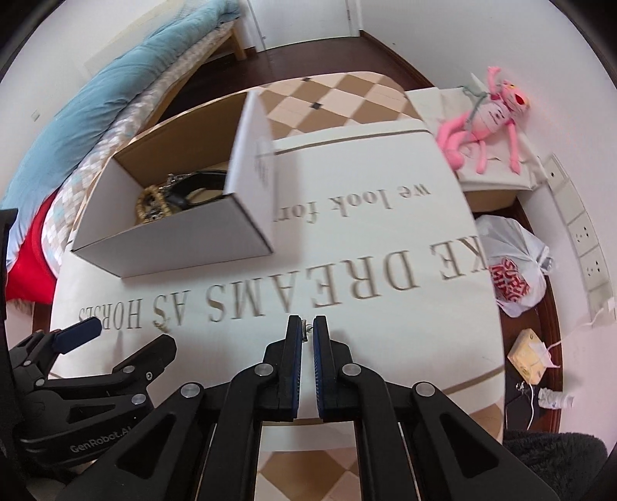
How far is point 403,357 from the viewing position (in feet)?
0.43

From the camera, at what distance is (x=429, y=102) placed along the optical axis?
1.794 ft

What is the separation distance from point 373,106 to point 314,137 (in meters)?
0.09

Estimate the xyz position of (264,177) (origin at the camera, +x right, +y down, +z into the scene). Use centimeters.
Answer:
(-3.1, -6.3, 16.6)

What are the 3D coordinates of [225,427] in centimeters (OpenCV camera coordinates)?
(-2.0, 4.2, 4.7)

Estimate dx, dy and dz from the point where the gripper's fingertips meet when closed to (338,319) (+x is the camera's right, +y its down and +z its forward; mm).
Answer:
(19, 0, 19)

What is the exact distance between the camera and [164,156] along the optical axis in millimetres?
200

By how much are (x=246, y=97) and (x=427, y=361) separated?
23.8cm

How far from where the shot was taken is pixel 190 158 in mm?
210

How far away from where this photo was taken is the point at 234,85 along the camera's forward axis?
1.22 m

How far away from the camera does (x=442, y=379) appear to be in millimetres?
120

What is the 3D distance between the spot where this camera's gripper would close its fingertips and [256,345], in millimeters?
45

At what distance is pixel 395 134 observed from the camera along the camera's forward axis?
20.1 centimetres

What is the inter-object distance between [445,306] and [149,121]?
80.3 cm

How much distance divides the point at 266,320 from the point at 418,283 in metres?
0.11

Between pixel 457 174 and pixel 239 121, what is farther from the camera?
pixel 457 174

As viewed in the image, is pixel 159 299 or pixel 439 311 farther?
pixel 159 299

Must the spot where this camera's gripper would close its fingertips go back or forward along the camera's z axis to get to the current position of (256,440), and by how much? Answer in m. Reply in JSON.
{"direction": "back", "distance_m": 0.081}

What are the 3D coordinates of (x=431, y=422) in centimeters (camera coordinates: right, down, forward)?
(3.3, 4.2, 4.5)

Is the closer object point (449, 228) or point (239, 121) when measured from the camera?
point (449, 228)

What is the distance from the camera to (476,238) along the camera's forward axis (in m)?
0.15

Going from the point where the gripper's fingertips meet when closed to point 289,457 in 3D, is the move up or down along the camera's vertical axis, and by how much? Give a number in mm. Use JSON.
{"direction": "down", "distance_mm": 92}

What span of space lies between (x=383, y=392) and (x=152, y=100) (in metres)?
0.84

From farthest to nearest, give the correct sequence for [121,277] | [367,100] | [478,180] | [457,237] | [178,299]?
[478,180] > [367,100] > [121,277] > [178,299] > [457,237]

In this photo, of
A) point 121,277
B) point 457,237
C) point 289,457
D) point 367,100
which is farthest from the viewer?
point 367,100

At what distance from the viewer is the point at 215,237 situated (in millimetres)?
143

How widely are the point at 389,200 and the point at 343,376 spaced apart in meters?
0.14
